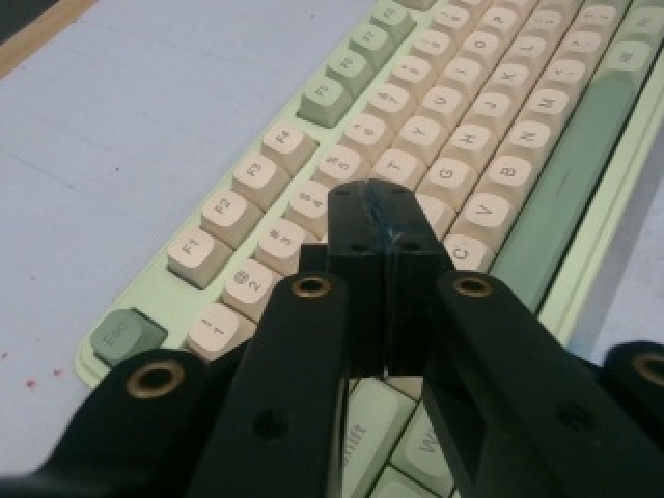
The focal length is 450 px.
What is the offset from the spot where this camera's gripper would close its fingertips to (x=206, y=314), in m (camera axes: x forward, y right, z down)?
(0.041, -0.048, 0.026)

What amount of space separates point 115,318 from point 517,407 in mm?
136

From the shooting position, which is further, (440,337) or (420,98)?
(420,98)

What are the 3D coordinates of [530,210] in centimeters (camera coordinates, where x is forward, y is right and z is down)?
(15.0, 6.7, -1.3)

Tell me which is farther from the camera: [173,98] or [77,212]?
[173,98]

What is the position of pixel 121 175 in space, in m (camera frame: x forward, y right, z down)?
(0.251, -0.116, -0.041)

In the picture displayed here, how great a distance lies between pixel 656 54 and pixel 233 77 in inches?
8.59

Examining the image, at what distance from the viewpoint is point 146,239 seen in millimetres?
221

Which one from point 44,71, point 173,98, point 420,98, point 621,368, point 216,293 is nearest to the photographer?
point 621,368

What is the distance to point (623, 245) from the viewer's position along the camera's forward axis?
0.540 ft

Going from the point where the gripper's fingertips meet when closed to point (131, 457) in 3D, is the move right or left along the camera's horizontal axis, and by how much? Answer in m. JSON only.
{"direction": "left", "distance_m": 0.030}

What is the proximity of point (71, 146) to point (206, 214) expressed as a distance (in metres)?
0.16

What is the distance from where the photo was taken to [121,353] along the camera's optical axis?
0.15 metres

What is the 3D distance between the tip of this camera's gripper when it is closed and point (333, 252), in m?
0.02

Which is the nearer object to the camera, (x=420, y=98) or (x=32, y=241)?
(x=420, y=98)

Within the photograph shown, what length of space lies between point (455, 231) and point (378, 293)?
76 mm

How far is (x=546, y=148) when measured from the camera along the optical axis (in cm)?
16.2

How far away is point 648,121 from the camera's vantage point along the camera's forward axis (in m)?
0.17

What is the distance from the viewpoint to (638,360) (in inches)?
2.43

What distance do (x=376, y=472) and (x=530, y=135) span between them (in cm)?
12.7

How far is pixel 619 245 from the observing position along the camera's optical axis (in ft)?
0.54

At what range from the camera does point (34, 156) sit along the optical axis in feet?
0.92

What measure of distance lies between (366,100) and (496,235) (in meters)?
0.09

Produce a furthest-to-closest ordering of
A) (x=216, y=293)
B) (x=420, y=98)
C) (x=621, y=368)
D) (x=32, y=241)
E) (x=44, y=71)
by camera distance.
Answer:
(x=44, y=71)
(x=32, y=241)
(x=420, y=98)
(x=216, y=293)
(x=621, y=368)

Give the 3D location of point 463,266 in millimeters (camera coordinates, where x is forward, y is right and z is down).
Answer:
(143, 42, 6)

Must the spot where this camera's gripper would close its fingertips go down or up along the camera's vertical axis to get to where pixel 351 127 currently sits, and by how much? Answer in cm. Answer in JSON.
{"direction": "up", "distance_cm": 4.4}

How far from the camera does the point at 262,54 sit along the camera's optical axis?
0.925ft
